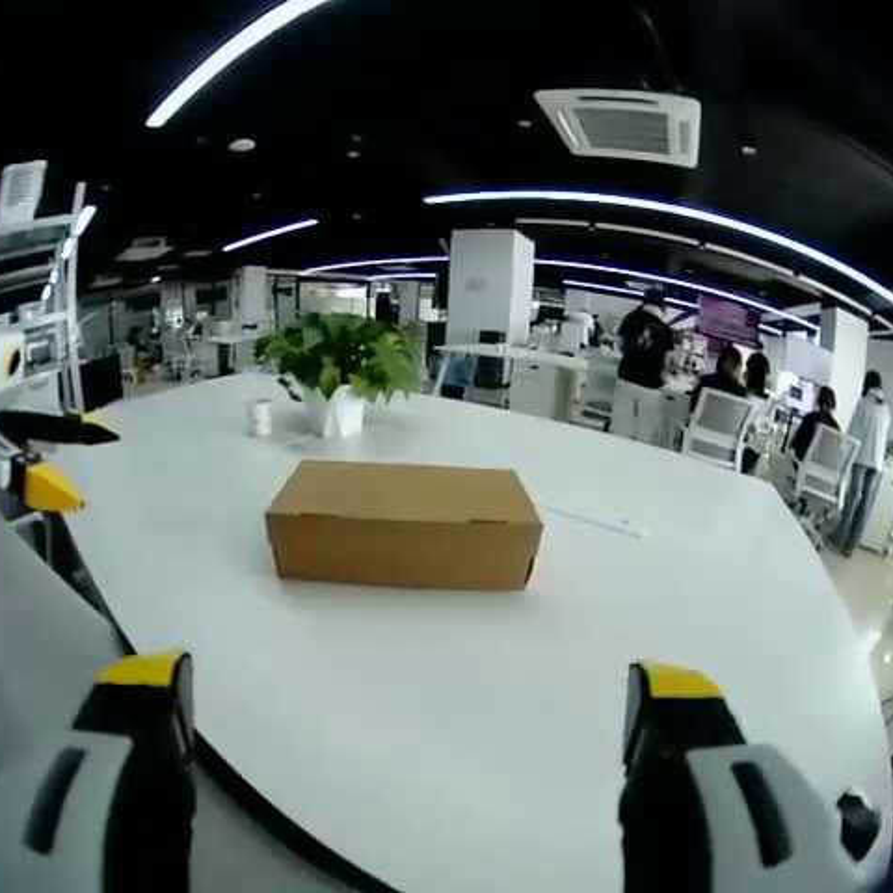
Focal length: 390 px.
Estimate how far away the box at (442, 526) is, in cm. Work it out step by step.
Physical span ≈ 29.4 cm
Opposite edges: (266, 519), (541, 531)
Apparent span = √((541 − 266)² + (531 − 519)²) = 275 px
Depth = focal length × physical span / apparent span = 390 × 29.4 / 275 = 41.7 cm
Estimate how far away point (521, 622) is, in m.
0.38
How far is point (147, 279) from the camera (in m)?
4.96
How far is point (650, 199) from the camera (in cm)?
261.9
